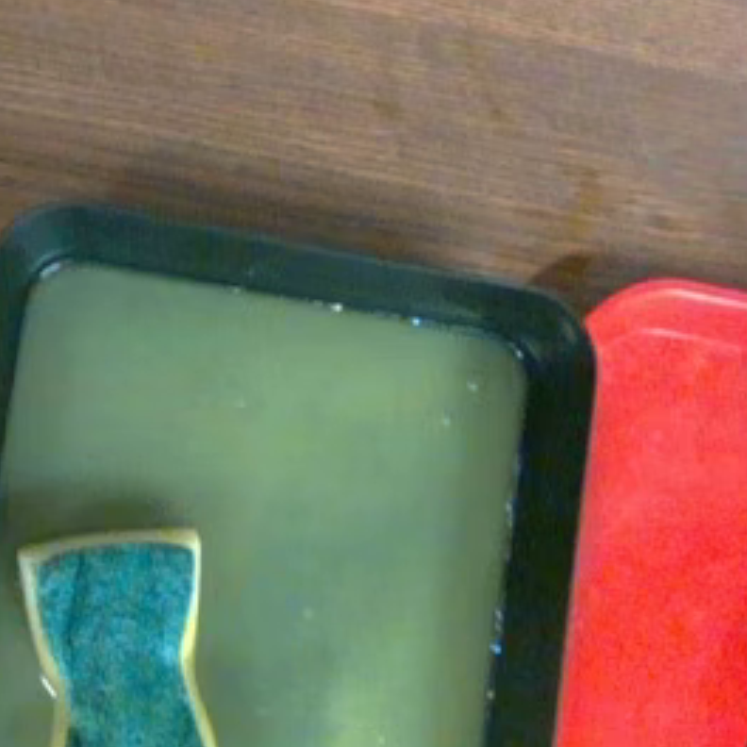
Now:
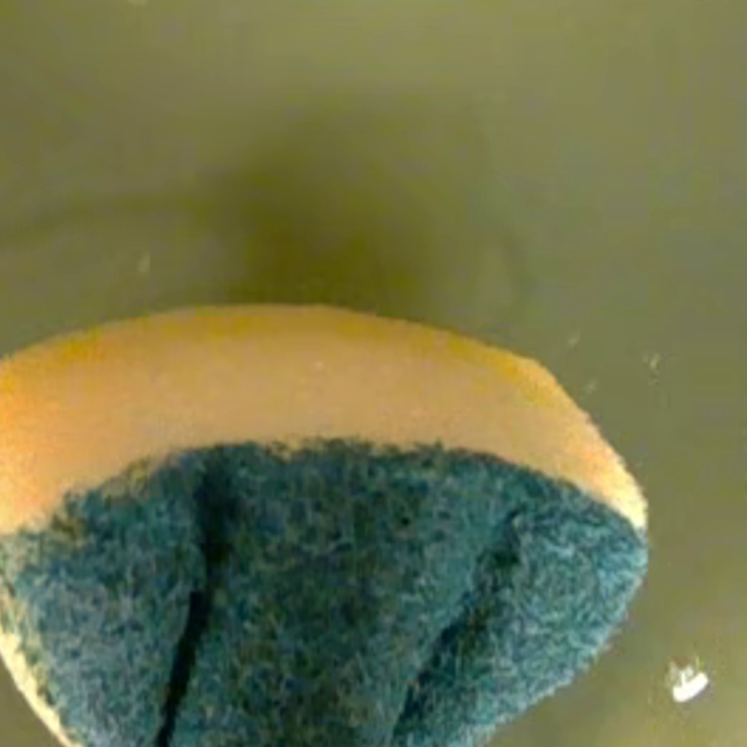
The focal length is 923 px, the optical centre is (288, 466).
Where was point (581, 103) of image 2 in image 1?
[309, 477]
